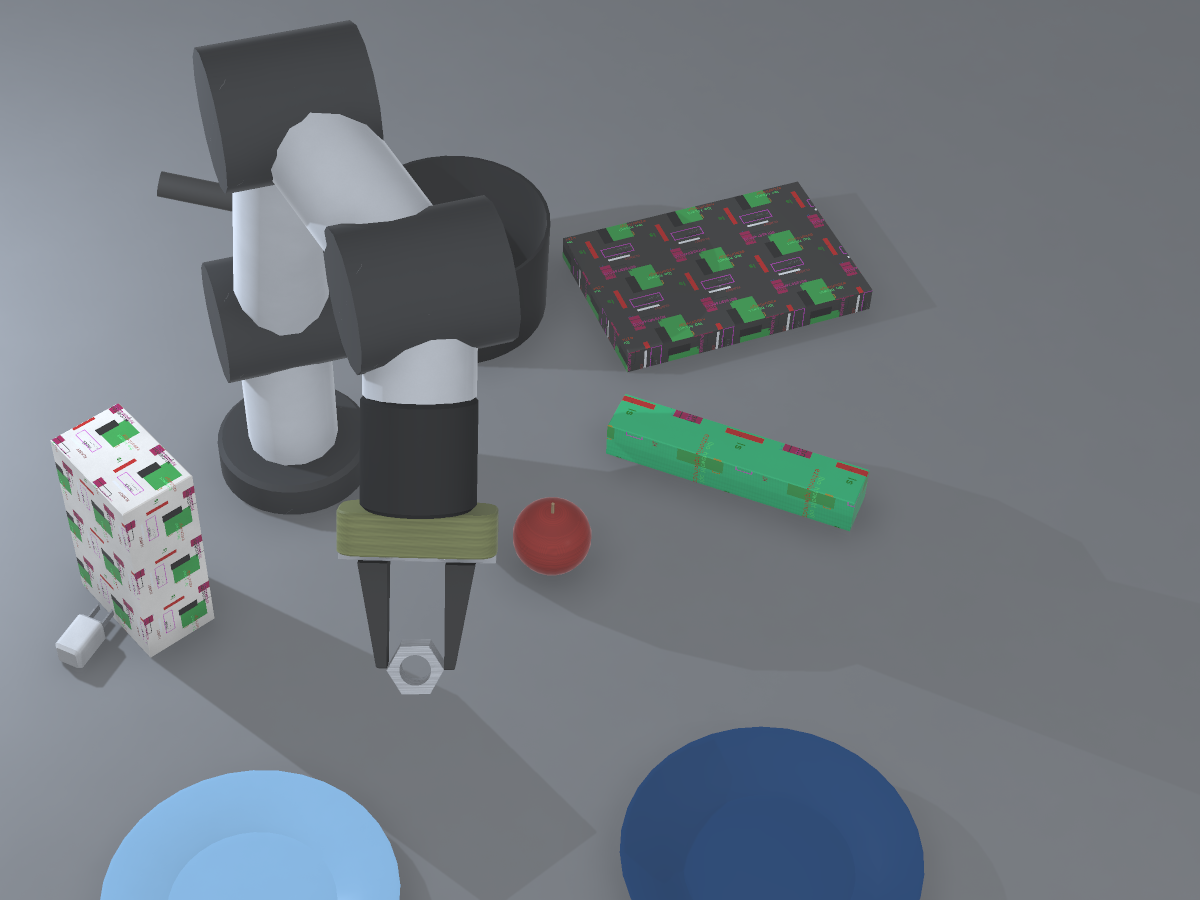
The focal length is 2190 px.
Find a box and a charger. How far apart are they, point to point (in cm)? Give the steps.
Box: at (737, 462), depth ≈ 178.0 cm
Charger: at (82, 638), depth ≈ 165.5 cm
Offset in the image plane ≈ 52.1 cm
Depth offset = 178.0 - 165.5 = 12.5 cm
Total distance = √(offset in the image plane² + depth offset²) = √(52.1² + 12.5²) = 53.6 cm
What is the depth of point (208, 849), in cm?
155.4
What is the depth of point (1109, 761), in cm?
163.6
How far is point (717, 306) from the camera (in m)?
1.918
